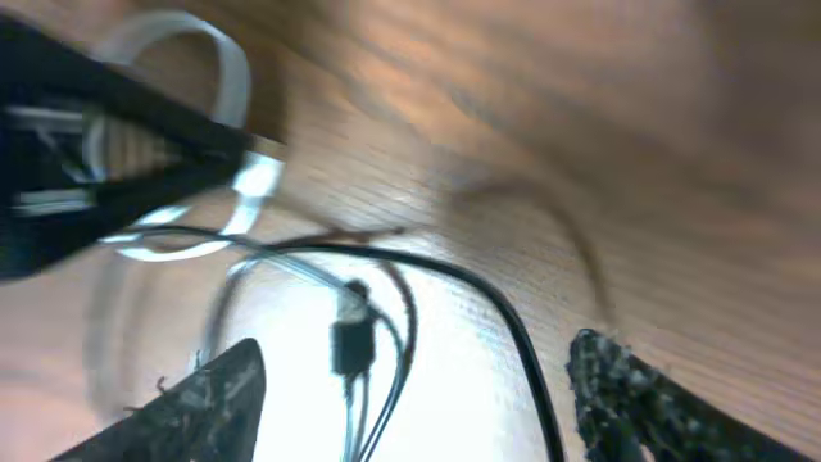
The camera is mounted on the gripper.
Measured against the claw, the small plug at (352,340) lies left.
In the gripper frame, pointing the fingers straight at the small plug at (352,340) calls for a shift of 2.3 centimeters to the left and 4.5 centimeters down.
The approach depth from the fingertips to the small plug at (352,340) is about 6.8 centimeters.
